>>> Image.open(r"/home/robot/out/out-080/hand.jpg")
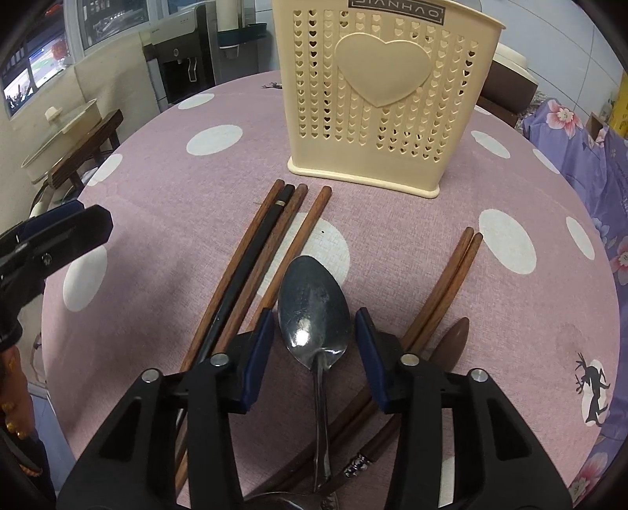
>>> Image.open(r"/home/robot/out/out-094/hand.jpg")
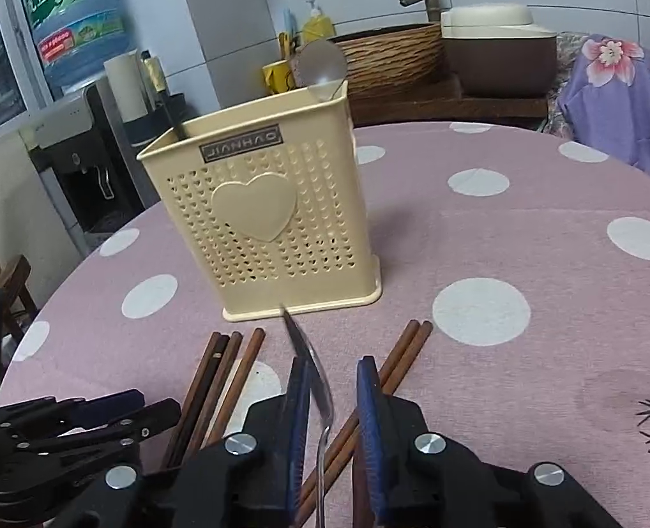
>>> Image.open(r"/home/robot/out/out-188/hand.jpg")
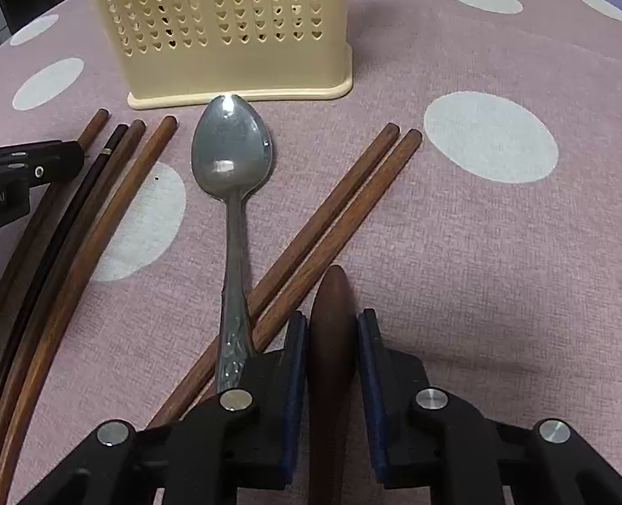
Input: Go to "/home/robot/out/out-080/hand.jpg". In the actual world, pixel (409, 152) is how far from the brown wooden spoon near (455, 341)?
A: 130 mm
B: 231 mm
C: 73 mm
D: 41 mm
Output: A
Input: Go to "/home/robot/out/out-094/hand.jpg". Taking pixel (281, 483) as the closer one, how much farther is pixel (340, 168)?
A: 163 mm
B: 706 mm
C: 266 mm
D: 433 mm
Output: A
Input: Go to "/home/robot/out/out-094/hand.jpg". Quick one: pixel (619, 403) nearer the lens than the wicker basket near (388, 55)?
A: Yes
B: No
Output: A
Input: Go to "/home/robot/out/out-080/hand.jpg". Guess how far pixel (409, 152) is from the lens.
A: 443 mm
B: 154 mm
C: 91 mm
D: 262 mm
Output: B
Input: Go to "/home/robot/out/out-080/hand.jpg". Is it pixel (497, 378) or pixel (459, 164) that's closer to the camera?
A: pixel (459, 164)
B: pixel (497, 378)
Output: B
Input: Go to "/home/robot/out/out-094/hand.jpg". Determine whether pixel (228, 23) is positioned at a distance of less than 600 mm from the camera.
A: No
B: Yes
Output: A
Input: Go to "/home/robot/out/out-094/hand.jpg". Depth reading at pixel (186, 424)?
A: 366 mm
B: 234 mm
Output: B
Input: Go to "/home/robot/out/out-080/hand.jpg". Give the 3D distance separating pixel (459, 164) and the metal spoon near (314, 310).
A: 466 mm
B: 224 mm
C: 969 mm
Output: B
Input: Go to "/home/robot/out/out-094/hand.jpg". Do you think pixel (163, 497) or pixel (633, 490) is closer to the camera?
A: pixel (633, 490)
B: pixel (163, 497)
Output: B
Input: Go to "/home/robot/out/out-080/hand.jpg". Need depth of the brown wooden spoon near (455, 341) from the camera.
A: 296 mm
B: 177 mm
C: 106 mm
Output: C
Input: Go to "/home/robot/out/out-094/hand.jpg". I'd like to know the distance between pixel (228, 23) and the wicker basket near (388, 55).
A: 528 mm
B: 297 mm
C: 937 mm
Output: A
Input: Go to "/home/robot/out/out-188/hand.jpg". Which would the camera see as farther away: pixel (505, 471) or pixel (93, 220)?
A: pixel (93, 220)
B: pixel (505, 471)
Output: A
